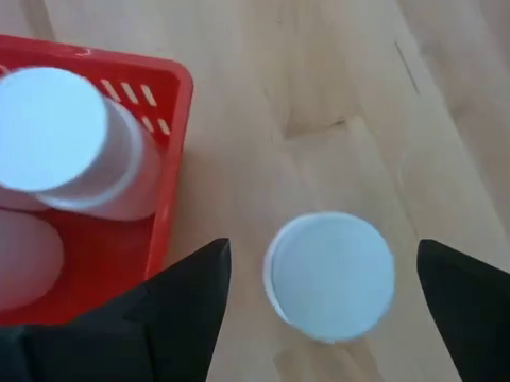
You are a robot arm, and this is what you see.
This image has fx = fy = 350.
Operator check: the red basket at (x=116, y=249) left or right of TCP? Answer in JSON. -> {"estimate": "left"}
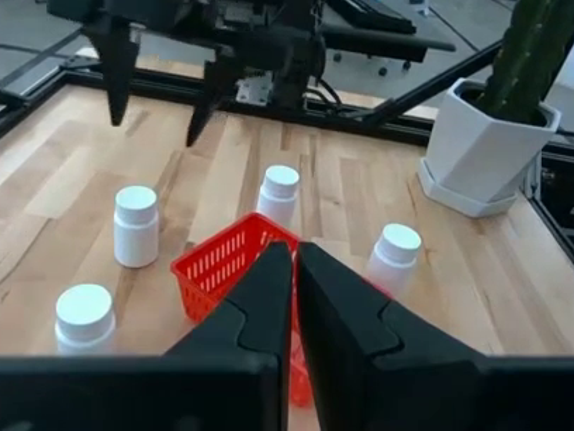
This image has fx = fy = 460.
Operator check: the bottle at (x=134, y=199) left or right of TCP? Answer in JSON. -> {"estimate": "left"}
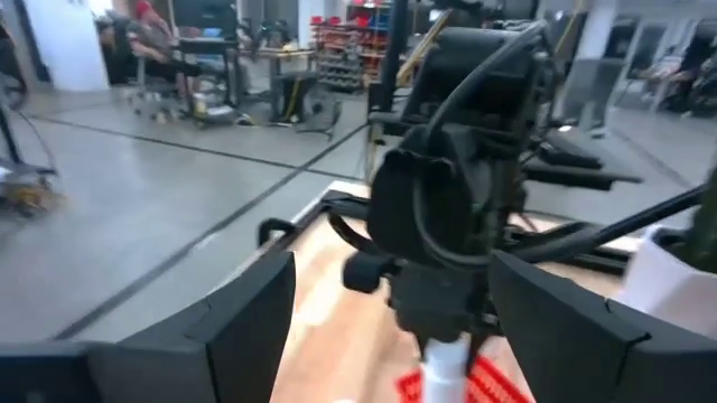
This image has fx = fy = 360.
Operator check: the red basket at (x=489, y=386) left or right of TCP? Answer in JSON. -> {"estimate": "right"}
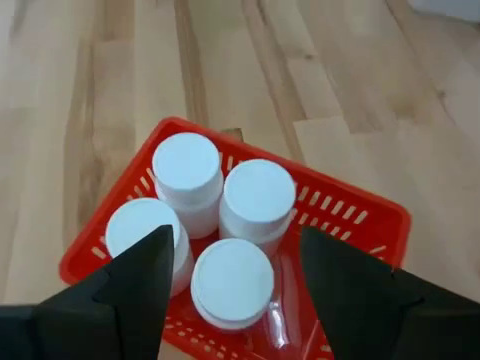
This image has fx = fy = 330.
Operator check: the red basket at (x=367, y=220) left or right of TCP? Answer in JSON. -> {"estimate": "right"}
